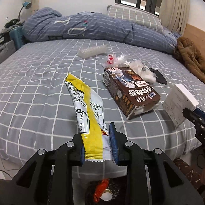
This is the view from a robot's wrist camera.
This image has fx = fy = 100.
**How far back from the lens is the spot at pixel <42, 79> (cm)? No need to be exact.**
27 cm

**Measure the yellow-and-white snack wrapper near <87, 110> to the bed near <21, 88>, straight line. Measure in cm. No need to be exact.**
28 cm

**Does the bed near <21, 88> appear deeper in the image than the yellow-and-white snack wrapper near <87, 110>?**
Yes

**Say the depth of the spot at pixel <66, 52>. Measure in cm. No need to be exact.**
45 cm

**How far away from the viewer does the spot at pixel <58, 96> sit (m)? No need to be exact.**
0.22 m

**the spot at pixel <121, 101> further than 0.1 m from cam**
Yes

